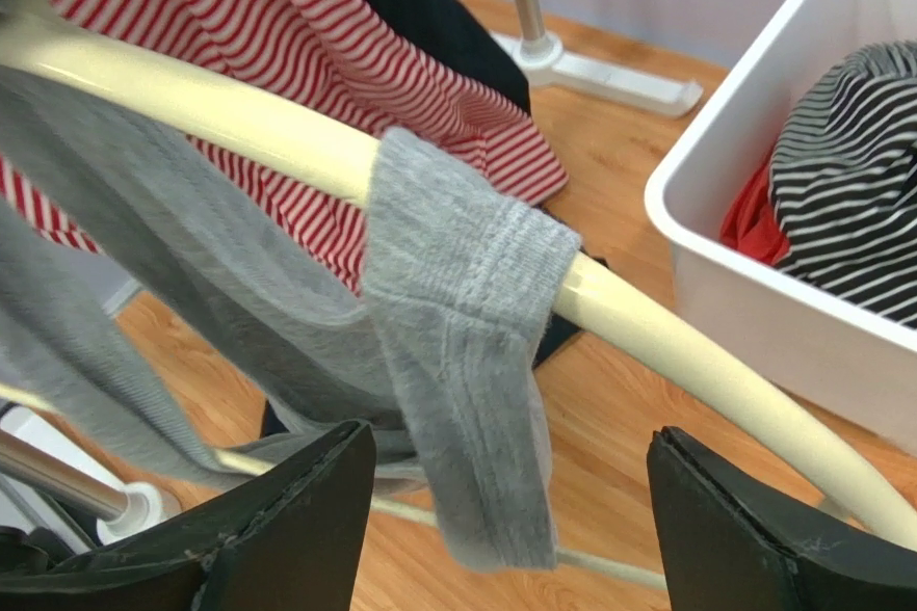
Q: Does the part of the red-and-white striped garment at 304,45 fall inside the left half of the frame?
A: yes
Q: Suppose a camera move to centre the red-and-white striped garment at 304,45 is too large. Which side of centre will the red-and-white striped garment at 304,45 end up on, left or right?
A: right
